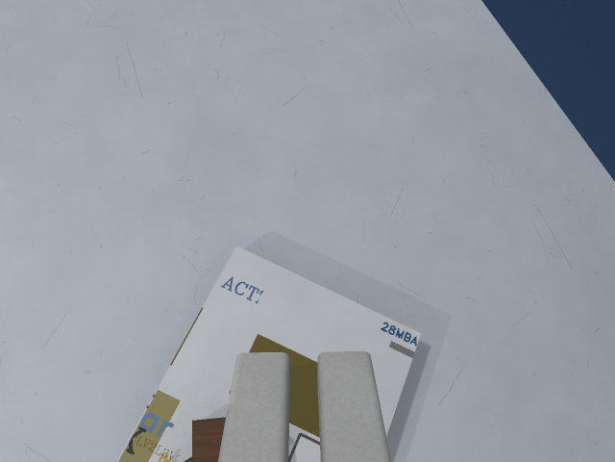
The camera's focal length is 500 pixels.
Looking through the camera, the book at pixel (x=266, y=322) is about 291 millimeters away.
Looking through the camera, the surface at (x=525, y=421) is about 305 millimeters away.
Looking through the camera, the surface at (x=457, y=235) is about 350 millimeters away.
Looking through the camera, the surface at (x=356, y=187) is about 353 millimeters away.
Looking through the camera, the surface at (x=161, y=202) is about 327 millimeters away.
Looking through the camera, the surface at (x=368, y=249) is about 335 millimeters away.
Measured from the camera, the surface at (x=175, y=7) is 395 millimeters away.
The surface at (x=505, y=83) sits 415 millimeters from the camera.
